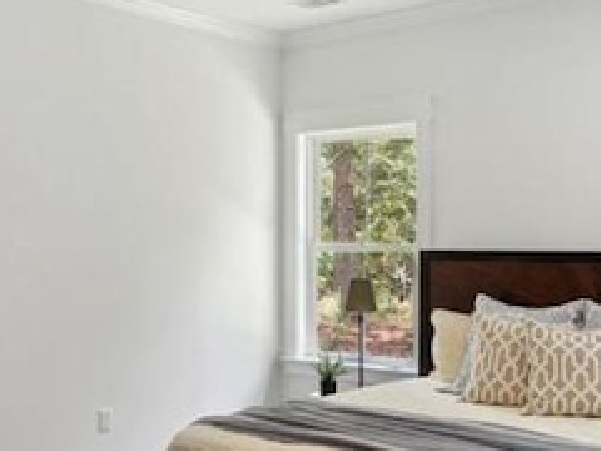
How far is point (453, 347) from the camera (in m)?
4.750
